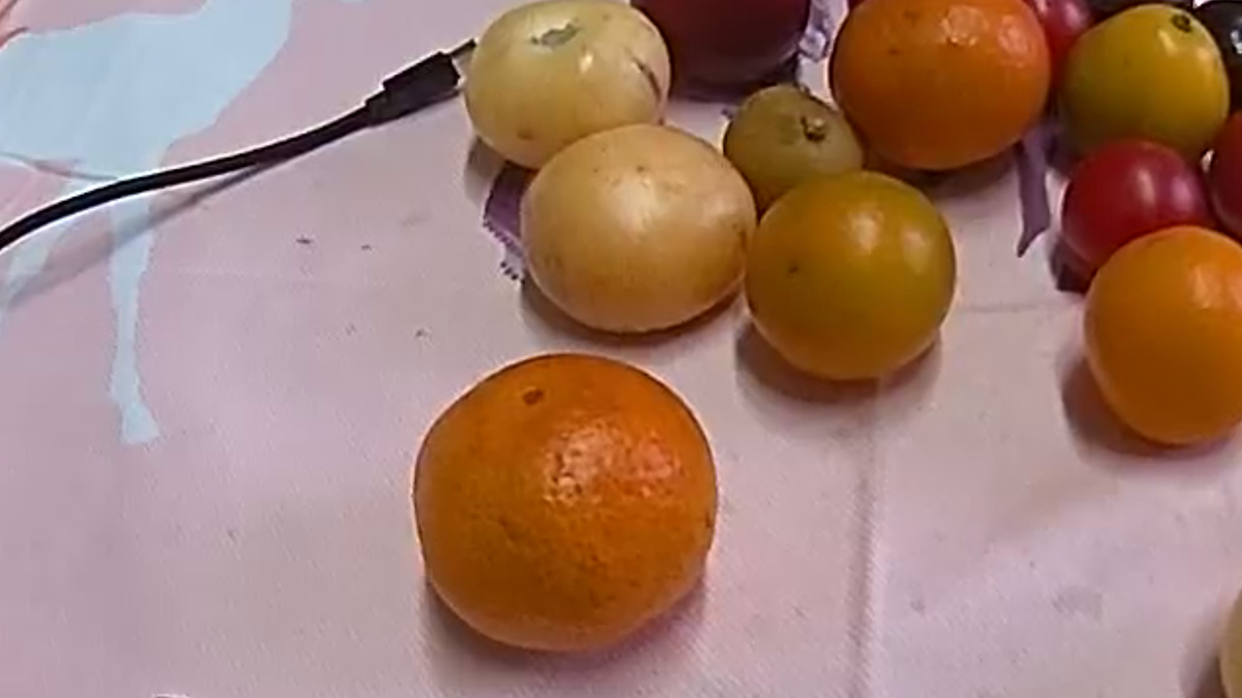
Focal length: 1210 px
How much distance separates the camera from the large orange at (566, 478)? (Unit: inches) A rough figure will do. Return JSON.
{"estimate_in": 7}
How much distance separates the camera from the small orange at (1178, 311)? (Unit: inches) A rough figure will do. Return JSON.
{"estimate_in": 8}
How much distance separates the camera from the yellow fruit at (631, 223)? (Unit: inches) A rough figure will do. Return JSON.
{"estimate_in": 9}
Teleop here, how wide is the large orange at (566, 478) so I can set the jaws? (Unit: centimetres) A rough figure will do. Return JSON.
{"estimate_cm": 4}
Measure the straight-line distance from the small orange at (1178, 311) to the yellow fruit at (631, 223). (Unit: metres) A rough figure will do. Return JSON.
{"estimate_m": 0.10}
